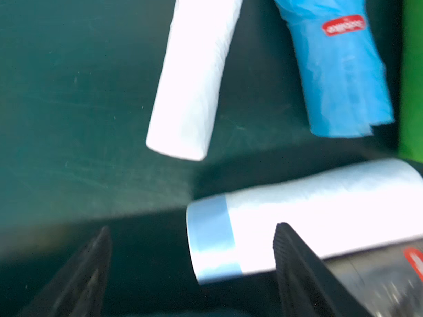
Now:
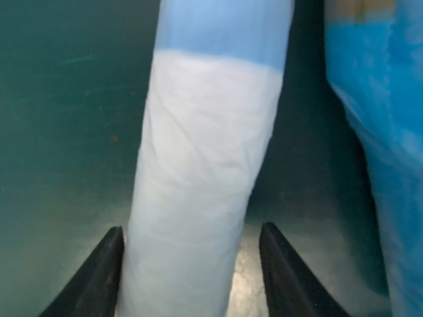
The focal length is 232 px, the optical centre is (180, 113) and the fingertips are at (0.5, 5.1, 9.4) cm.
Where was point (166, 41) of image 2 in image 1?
out of view
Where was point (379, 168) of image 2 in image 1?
[292, 28]
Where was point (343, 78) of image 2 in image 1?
out of view
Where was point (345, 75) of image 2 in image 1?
out of view
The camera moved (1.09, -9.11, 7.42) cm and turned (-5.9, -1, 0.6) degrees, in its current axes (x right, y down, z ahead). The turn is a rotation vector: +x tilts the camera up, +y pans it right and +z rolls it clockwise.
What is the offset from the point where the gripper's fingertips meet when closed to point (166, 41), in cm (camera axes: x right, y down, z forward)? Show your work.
Match in image 1: out of view, so can't triangulate
Estimated depth ≈ 7.5 cm
Right of the camera = (x - centre x) * depth / focal length = (166 - 180) * 7.5 / 232 = -0.5 cm
Down from the camera = (y - centre y) * depth / focal length = (41 - 113) * 7.5 / 232 = -2.3 cm
Offset = (right, down, depth) - fingertips = (-0.5, -2.3, 7.5) - (0.5, 5.1, 9.4) = (-1.0, -7.4, -1.9) cm
Would the fingertips close on that exact spot? no
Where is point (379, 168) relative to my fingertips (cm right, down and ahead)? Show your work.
Match in image 1: (292, 28)
Lens distortion: small, but non-square pixels can throw off triangulation
Estimated depth ≈ 8.1 cm
Right of the camera = (x - centre x) * depth / focal length = (379 - 180) * 8.1 / 232 = 6.9 cm
Down from the camera = (y - centre y) * depth / focal length = (168 - 113) * 8.1 / 232 = 1.9 cm
Offset = (right, down, depth) - fingertips = (6.9, 1.9, 8.1) - (0.5, 5.1, 9.4) = (6.4, -3.2, -1.3) cm
Would the fingertips close on that exact spot? no
